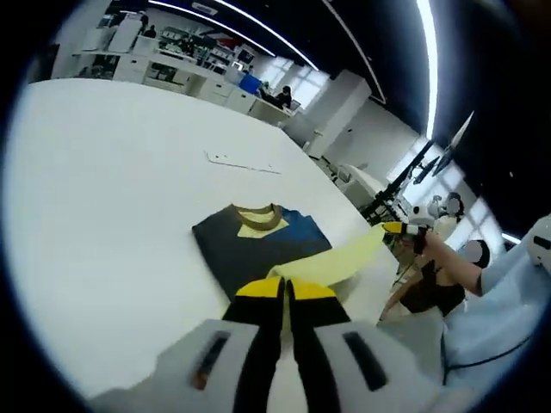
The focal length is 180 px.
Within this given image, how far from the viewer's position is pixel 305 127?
283.5 centimetres

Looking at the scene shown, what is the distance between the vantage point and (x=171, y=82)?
9.848 feet

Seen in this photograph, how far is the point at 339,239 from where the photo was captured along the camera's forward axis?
1.784ft

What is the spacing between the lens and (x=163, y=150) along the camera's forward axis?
354mm

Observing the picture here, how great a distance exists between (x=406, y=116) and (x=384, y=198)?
14.309ft

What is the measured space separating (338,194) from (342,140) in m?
4.44

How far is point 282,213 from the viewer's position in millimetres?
446

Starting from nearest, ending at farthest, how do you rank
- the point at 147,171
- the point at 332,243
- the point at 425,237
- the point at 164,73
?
the point at 147,171 < the point at 425,237 < the point at 332,243 < the point at 164,73

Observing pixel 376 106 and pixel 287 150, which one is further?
pixel 376 106

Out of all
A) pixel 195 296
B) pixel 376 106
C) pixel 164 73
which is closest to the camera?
pixel 195 296

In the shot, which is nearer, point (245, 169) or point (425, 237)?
point (425, 237)

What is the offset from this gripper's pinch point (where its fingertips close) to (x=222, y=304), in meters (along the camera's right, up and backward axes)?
(-0.082, -0.090, -0.090)

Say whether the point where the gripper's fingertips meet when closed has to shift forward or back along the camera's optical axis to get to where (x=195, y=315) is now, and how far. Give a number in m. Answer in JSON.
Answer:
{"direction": "forward", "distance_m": 0.056}

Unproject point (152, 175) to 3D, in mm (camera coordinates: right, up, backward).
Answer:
(-257, 53, -287)

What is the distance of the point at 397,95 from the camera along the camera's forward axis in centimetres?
312.2

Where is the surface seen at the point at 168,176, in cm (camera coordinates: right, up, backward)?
(-23.5, 5.3, -31.4)

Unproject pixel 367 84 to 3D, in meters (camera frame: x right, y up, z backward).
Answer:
(2.046, 2.897, -3.412)

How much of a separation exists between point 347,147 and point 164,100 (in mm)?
4851

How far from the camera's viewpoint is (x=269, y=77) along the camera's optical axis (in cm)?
547.2

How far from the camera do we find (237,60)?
3675mm

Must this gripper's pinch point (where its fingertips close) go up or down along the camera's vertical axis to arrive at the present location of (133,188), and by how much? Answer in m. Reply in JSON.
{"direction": "up", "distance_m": 0.077}

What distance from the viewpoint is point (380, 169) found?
4206 millimetres

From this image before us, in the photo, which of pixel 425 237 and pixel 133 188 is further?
pixel 425 237

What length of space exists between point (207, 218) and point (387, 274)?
64.4 cm

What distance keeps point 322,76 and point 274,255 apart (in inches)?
235.85

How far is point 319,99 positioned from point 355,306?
15.345 feet

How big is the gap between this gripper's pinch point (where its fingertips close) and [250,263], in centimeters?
17.8
